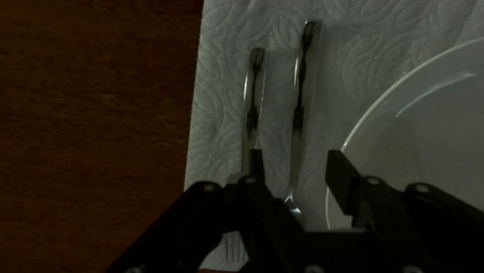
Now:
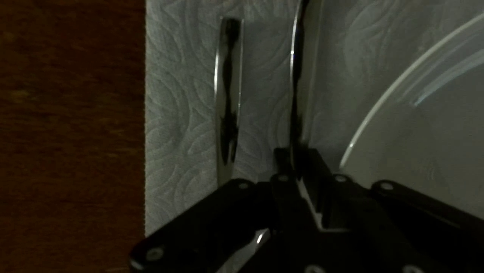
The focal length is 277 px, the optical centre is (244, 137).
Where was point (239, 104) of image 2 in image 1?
[261, 110]
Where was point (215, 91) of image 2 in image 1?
[244, 99]
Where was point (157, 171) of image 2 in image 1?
[197, 157]
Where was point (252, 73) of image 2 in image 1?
[272, 87]
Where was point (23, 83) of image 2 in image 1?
[111, 89]
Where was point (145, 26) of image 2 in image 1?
[197, 52]
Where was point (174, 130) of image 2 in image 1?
[212, 127]
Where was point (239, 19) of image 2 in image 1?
[264, 49]
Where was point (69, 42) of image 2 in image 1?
[145, 62]
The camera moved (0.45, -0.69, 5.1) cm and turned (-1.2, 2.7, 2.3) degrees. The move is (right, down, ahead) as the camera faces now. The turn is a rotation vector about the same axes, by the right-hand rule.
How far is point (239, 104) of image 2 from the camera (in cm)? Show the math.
In image 1: (261, 110)
Lens distortion: small
With the camera's turn undone = (261, 110) rotated by (1.2, -2.7, -2.3) degrees = (247, 104)
Disparity in x = 247 - 239 = 8 px, too small to triangulate
Depth: about 15.2 cm
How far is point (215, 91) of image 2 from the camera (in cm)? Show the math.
In image 1: (244, 99)
Lens distortion: small
With the camera's turn undone = (244, 99) rotated by (1.2, -2.7, -2.3) degrees = (229, 93)
Disparity in x = 229 - 215 = 14 px
Pixels from centre = 229 - 244 = -15 px
Depth = (focal length * move right - pixels from centre * move ahead) / disparity = (277 * 0.45 - (-15) * 5.1) / 14 = (124.65 - (-76.5)) / 14 = 201.15 / 14 = 14.4 cm
